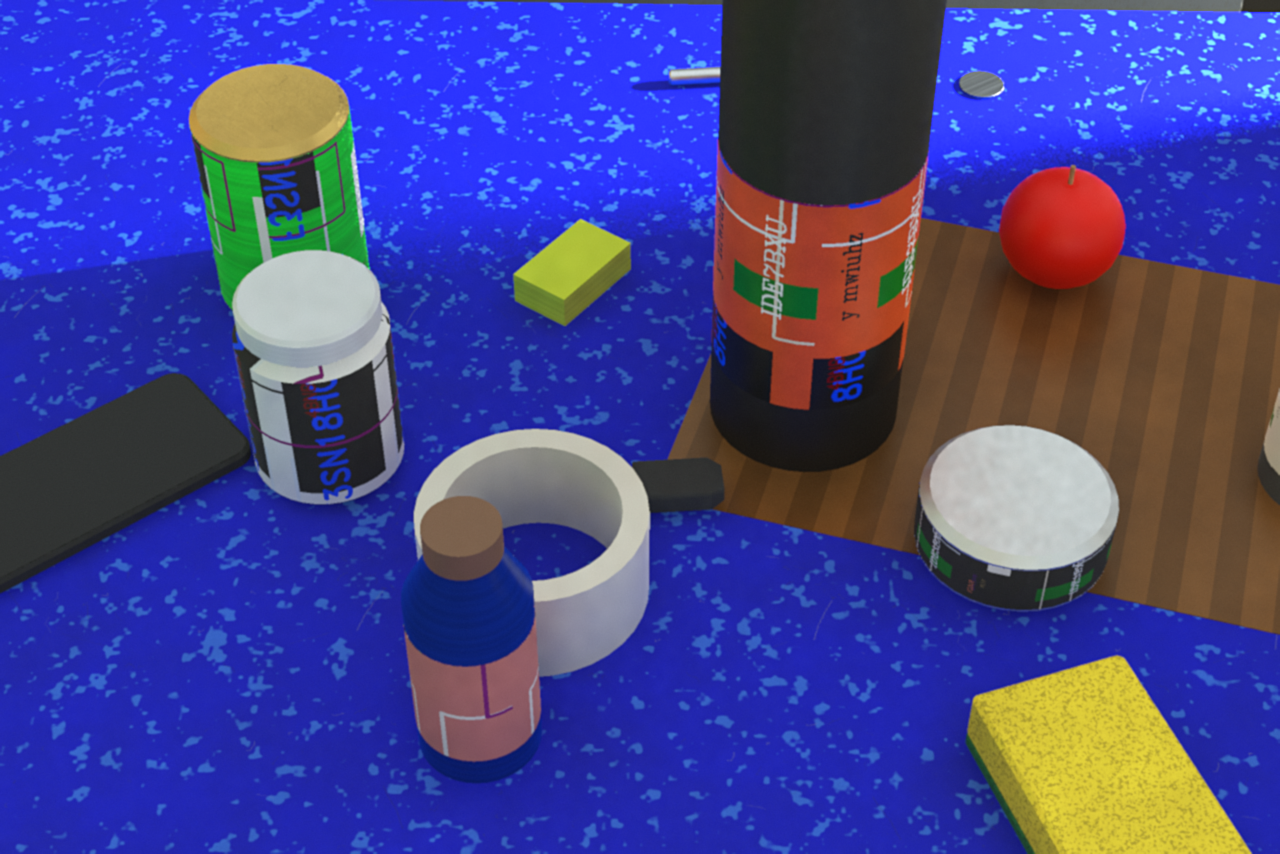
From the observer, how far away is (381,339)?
0.880 m

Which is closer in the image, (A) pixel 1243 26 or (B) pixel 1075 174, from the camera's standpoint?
(B) pixel 1075 174

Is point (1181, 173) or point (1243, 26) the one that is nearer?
point (1181, 173)

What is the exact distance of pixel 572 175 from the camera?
1093 millimetres

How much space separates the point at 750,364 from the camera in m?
0.903

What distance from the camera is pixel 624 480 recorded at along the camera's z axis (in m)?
0.867

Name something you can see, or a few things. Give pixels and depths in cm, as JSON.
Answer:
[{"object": "block", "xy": [572, 272], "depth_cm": 101.0}]

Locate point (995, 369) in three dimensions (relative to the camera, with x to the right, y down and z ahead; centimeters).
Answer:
(17.0, -2.8, 98.5)

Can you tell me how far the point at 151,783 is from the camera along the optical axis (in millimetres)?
816

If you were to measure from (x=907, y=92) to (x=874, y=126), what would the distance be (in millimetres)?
18

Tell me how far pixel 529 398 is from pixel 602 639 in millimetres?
161

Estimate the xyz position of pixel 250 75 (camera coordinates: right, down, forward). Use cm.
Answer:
(-18.4, -16.6, 96.9)

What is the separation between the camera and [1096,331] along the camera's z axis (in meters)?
1.004

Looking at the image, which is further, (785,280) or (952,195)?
(952,195)

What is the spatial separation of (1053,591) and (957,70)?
1.312ft

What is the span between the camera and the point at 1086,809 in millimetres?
771

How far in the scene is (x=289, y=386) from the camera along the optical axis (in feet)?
2.838

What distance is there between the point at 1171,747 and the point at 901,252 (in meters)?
0.230
